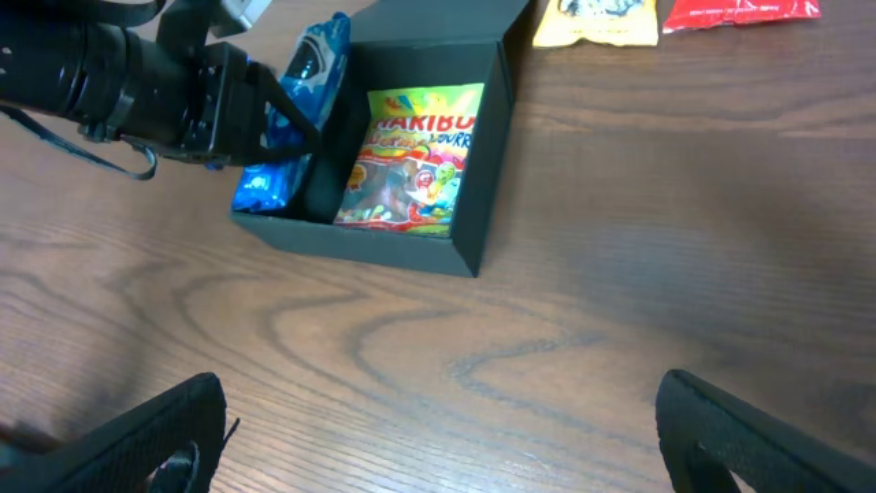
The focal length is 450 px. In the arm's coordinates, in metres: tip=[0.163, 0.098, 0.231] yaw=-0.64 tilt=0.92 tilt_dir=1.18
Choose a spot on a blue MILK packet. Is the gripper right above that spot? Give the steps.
Blue MILK packet: pixel (315, 73)
Spot straight below the gripper: (540, 444)
Offset right in the image: about -0.138 m
Offset up in the image: about 0.262 m
Image right, in the arm's axes = (cos(yaw), sin(yaw)) = (cos(-0.64), sin(-0.64)) = (0.802, -0.597)
Image up, in the arm's axes = (-sin(yaw), cos(yaw)) = (0.597, 0.802)
Move = offset right * image right + offset up * image up = -0.138 * (0.802, -0.597) + 0.262 * (0.597, 0.802) = (0.046, 0.293) m
Target = tip + move = (0.163, 0.098) + (0.046, 0.293) = (0.209, 0.391) m
Length of the move = sqrt(0.046^2 + 0.293^2) = 0.297 m
Lined up (within 0.02 m)? 0.297 >= 0.02, so no
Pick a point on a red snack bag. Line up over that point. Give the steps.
Red snack bag: pixel (701, 19)
Spot straight below the gripper: (540, 444)
Offset right in the image: about 0.172 m
Offset up in the image: about 0.339 m
Image right, in the arm's axes = (cos(yaw), sin(yaw)) = (cos(-0.64), sin(-0.64)) = (0.802, -0.597)
Image up, in the arm's axes = (-sin(yaw), cos(yaw)) = (0.597, 0.802)
Move = offset right * image right + offset up * image up = 0.172 * (0.802, -0.597) + 0.339 * (0.597, 0.802) = (0.340, 0.169) m
Target = tip + move = (0.163, 0.098) + (0.340, 0.169) = (0.503, 0.267) m
Length of the move = sqrt(0.340^2 + 0.169^2) = 0.380 m
Lined up to begin with (within 0.02 m)? 0.380 >= 0.02, so no
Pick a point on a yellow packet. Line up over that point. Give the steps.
Yellow packet: pixel (616, 22)
Spot straight below the gripper: (540, 444)
Offset right in the image: about 0.105 m
Offset up in the image: about 0.356 m
Image right, in the arm's axes = (cos(yaw), sin(yaw)) = (cos(-0.64), sin(-0.64)) = (0.802, -0.597)
Image up, in the arm's axes = (-sin(yaw), cos(yaw)) = (0.597, 0.802)
Move = offset right * image right + offset up * image up = 0.105 * (0.802, -0.597) + 0.356 * (0.597, 0.802) = (0.297, 0.223) m
Target = tip + move = (0.163, 0.098) + (0.297, 0.223) = (0.460, 0.321) m
Length of the move = sqrt(0.297^2 + 0.223^2) = 0.371 m
Lined up to begin with (within 0.02 m)? 0.371 >= 0.02, so no
